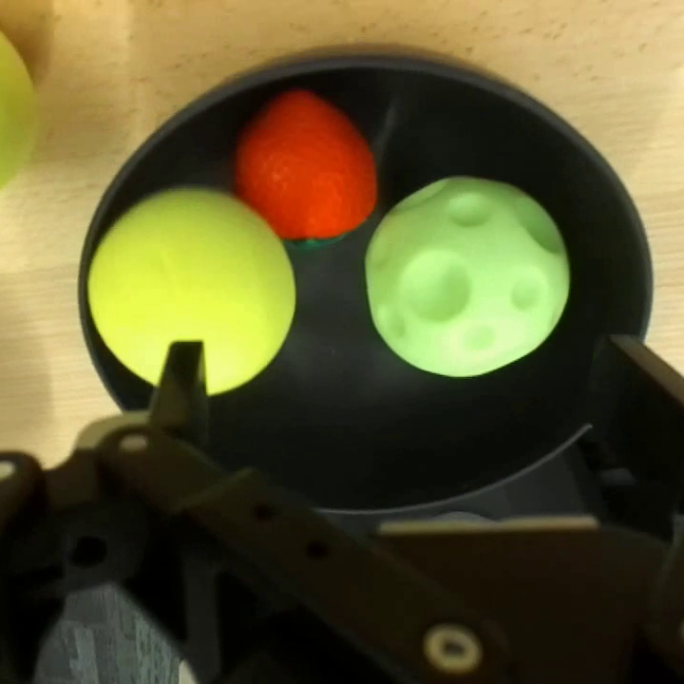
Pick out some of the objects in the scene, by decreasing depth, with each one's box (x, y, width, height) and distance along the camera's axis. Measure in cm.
1. black bowl: [80, 55, 572, 455]; 29.0 cm
2. green moon ball: [366, 177, 204, 200]; 20.3 cm
3. red strawberry: [236, 89, 141, 151]; 20.3 cm
4. yellow ball: [87, 188, 208, 206]; 19.1 cm

